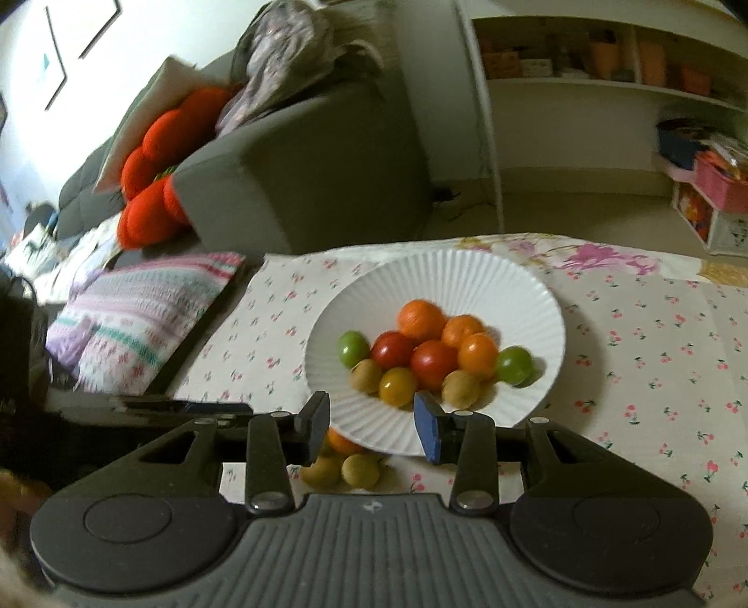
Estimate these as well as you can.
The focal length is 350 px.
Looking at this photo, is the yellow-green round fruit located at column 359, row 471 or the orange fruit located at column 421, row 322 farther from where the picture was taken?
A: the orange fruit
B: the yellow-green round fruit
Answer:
A
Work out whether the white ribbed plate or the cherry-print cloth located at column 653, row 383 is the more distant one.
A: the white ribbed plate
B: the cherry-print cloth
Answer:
A
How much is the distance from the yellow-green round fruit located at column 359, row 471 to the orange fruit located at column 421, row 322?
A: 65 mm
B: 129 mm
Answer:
B
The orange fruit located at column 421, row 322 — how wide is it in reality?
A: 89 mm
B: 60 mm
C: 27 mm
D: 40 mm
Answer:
D
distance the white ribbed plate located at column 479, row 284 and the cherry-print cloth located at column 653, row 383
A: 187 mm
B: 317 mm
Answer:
A
